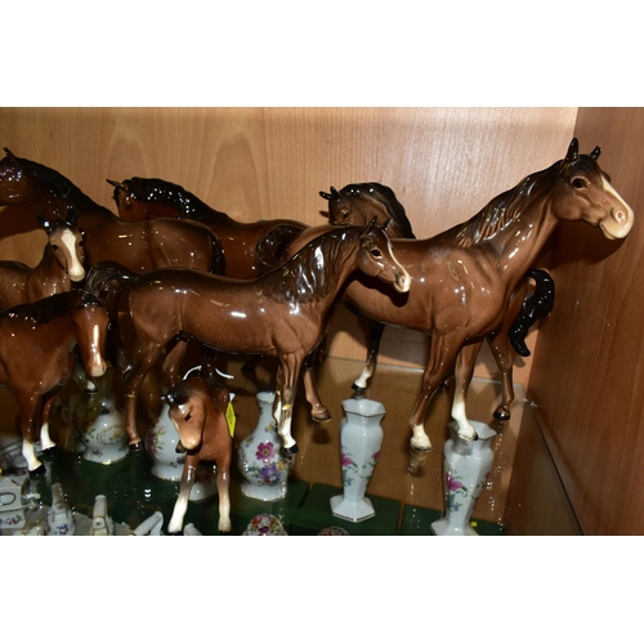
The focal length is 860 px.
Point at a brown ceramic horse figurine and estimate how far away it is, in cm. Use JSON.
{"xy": [486, 271], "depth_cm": 74.6}
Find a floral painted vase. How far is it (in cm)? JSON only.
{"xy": [358, 456], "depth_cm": 80.0}
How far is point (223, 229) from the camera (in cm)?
89.6
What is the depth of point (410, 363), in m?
1.036
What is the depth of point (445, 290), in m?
0.751
